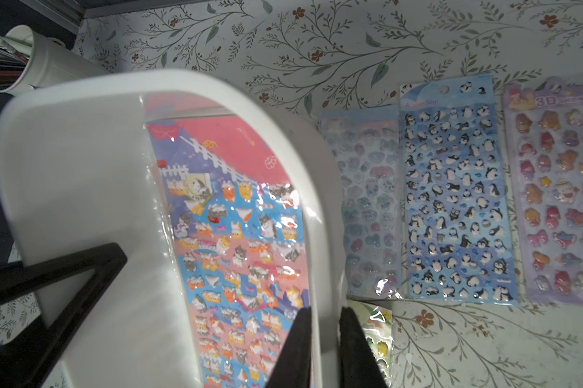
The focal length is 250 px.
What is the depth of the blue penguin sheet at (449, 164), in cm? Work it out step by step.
Physical size: about 21.9 cm
Endpoints: (441, 80), (463, 300)
Size in the image = sqrt((463 - 441)^2 + (300 - 80)^2) = 221 px
Distance from the camera = focal length * physical size / size in the image = 250 * 21.9 / 221 = 24.8 cm
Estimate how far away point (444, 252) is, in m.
0.250
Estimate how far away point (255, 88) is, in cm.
35.4
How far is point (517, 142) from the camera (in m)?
0.248
